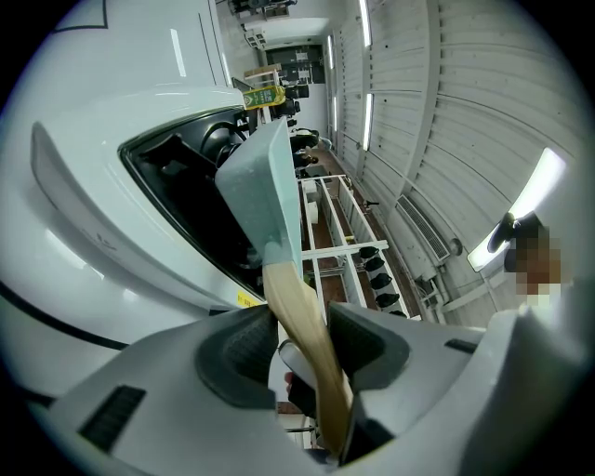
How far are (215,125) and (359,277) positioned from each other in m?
2.378

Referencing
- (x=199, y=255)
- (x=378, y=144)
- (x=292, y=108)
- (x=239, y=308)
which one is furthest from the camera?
(x=292, y=108)

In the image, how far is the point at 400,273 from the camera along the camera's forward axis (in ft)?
6.617

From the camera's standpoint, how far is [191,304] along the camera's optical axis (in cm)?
14.0

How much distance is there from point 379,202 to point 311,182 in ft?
6.084

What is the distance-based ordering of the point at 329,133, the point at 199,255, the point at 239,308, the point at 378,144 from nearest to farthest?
1. the point at 199,255
2. the point at 239,308
3. the point at 378,144
4. the point at 329,133

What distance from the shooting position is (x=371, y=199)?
3.196 metres

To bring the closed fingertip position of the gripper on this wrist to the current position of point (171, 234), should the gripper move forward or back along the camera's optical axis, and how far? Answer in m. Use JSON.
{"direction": "back", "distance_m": 0.048}

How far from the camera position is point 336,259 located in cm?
231.0

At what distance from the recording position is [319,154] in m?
5.073

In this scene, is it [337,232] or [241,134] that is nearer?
[241,134]

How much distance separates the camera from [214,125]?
100mm

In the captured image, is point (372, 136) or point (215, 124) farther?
point (372, 136)

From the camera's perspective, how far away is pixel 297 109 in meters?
3.330

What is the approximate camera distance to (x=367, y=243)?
173.3cm

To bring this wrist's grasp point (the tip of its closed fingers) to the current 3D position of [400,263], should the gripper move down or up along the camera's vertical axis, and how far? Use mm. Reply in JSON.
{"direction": "down", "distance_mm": 422}

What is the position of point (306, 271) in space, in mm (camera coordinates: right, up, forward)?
(103, -550, 2171)

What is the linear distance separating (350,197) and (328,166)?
2562 mm

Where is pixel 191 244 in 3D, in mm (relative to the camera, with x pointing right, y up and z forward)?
(-70, -6, 77)

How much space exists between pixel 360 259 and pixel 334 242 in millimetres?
550

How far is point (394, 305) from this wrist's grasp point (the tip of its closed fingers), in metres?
1.641

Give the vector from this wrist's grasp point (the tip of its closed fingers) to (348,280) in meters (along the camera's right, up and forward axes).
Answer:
(0.640, -0.539, 1.668)

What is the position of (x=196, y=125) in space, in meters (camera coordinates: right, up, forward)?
(-0.080, 0.086, 0.076)

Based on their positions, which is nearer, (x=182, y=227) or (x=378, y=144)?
(x=182, y=227)

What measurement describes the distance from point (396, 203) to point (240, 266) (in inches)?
109.66

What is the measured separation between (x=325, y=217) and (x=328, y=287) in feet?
4.697

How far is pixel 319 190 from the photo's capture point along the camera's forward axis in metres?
2.886
